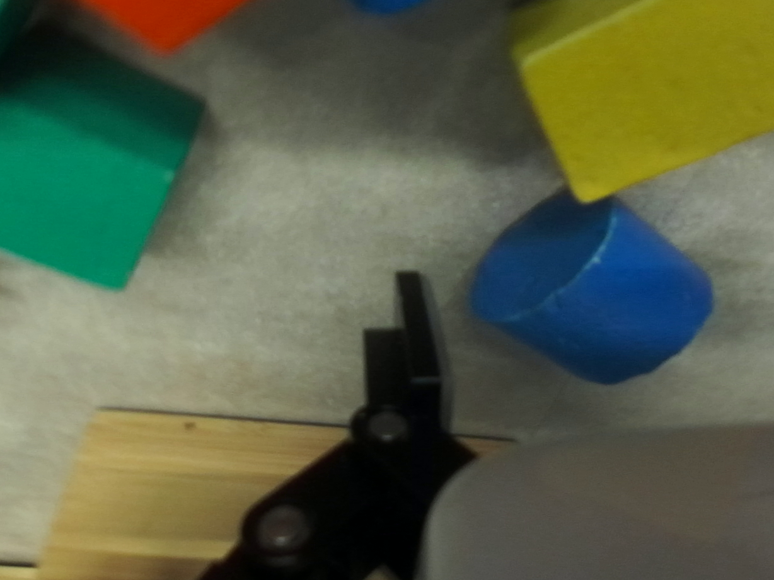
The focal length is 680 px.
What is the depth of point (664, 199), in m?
0.166
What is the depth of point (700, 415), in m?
0.239
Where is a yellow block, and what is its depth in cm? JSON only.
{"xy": [657, 55], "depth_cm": 10.5}
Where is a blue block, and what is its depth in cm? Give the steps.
Pixel: (590, 288)
Endpoints: (507, 231), (682, 348)
Size in pixels = √((682 − 507)² + (348 − 231)²) = 211 px
True size ≈ 5.0 cm
Depth = focal length × true size / size in pixels = 680 × 5.0 / 211 = 16.1 cm
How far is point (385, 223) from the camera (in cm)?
17.4
